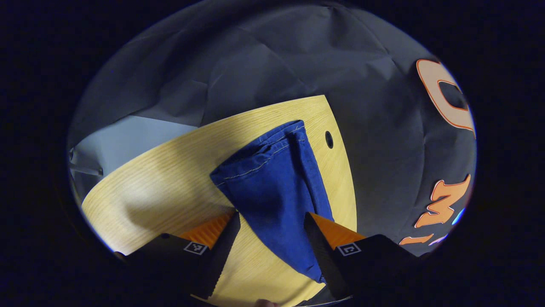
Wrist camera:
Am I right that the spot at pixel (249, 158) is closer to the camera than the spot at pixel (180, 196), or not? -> no
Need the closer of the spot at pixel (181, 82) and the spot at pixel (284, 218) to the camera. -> That's the spot at pixel (284, 218).
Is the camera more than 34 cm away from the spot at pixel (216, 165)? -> no
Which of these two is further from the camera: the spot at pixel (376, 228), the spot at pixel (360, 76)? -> The spot at pixel (376, 228) is further.
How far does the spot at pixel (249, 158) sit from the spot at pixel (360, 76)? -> Just about 50.1 cm.
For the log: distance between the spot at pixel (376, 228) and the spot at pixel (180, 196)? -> Somewhere around 103.4 cm.
